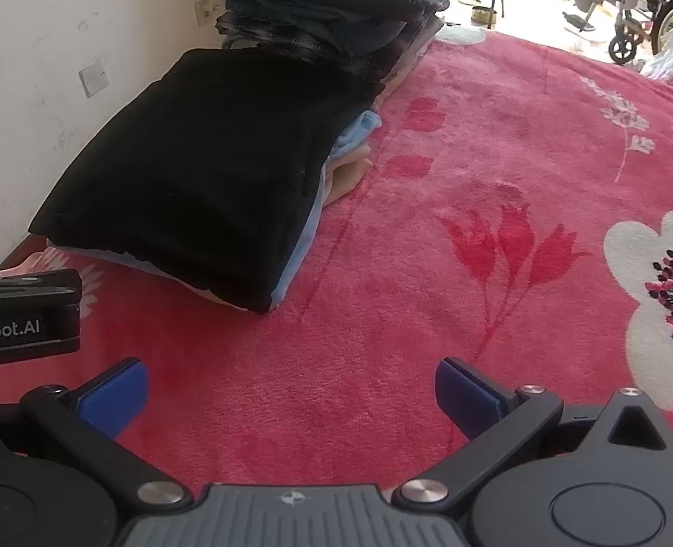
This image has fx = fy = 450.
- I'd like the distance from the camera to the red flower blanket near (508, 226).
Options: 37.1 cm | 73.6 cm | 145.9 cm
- 37.1 cm
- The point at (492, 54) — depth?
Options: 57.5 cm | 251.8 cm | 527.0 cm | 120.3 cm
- 57.5 cm
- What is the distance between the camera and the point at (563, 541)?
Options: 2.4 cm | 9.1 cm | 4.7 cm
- 4.7 cm
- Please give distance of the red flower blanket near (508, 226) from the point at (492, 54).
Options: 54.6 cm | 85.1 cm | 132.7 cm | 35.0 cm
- 35.0 cm
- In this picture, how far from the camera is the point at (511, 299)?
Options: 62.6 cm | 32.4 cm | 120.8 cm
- 32.4 cm
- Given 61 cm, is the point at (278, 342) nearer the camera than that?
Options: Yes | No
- Yes
